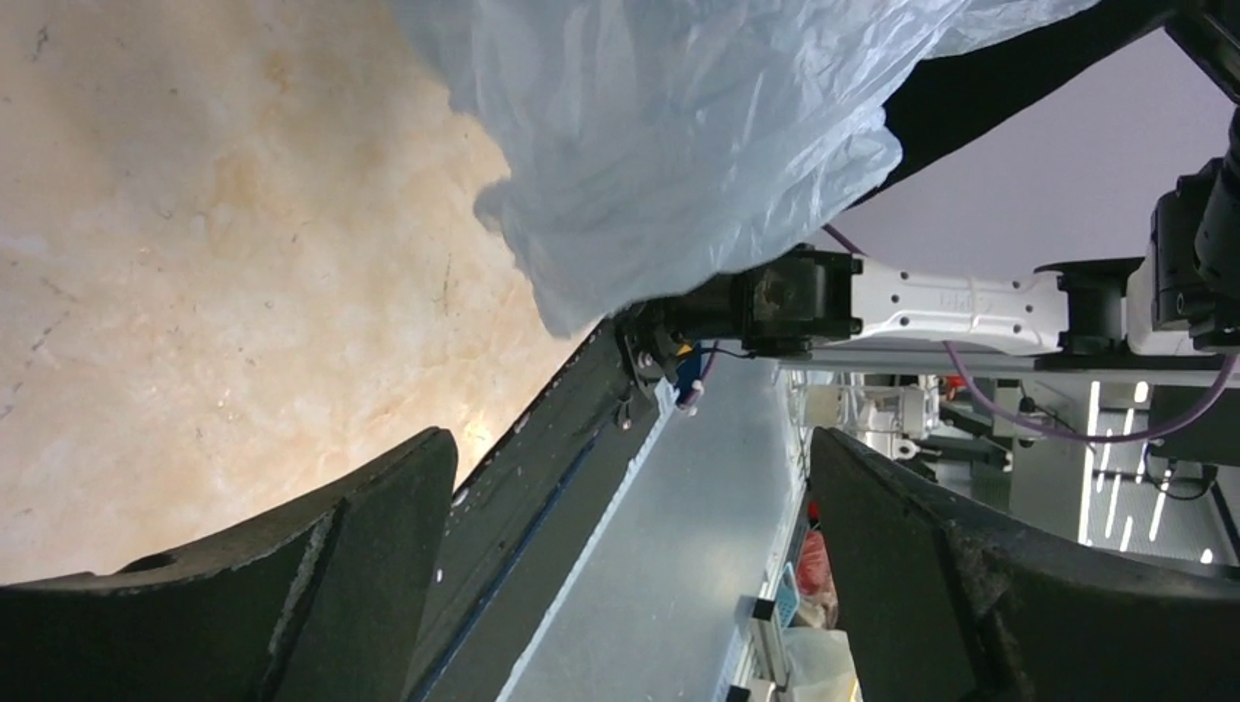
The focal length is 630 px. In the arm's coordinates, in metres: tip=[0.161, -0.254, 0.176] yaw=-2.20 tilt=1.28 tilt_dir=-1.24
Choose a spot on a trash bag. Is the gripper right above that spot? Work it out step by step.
Trash bag: pixel (686, 208)
Where the gripper would land: (226, 410)
Offset right in the picture ≈ 0.041 m
Offset up in the picture ≈ 0.063 m
Picture right, in the arm's axes = (cos(yaw), sin(yaw)) = (cos(-2.20), sin(-2.20)) = (-0.589, -0.808)
Picture up, in the arm's axes = (-sin(yaw), cos(yaw)) = (0.808, -0.589)
Move = offset right × picture right + offset up × picture up = 0.041 × (-0.589, -0.808) + 0.063 × (0.808, -0.589) = (0.027, -0.070) m
Goal = tip + move = (0.161, -0.254) + (0.027, -0.070) = (0.188, -0.324) m
Distance to move = √(0.027² + (-0.070)²) = 0.075 m
Lined up (within 0.02 m)? 0.075 ≥ 0.02, so no
